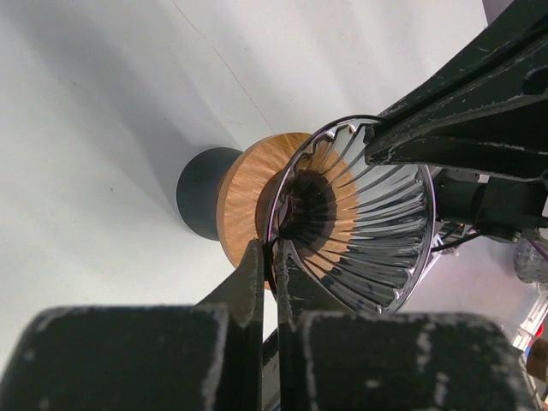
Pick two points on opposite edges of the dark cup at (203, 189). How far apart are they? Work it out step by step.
Actual span ≈ 8.0 cm
Endpoints: (193, 230), (215, 148)
Span in the image = √((215 - 193)² + (230 - 148)²) = 85 px
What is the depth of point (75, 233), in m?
0.27
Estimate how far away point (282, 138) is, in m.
0.19
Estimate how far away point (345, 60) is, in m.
0.38
